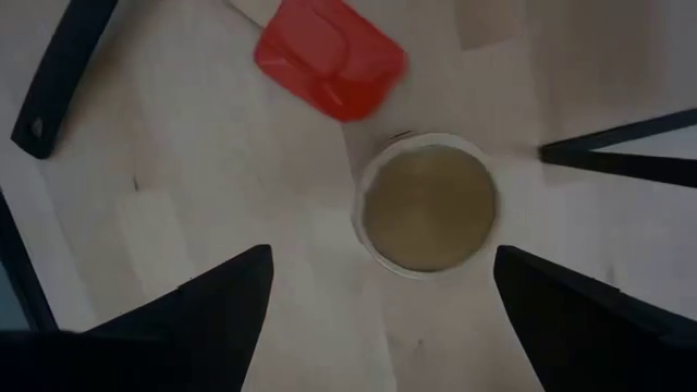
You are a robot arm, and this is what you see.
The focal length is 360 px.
Operator: Question for the scene: gripper goes 2 centimetres ahead in its facing direction — is the tan jar at (427, 207) still beyond it? Return a boolean.
Robot: true
Operator: I need to line up with the tan jar at (427, 207). How far sideways? A rough figure will do. Use a full sentence.
Robot: The TCP must translate sideways to align with the tan jar at (427, 207), by 2 centimetres right.
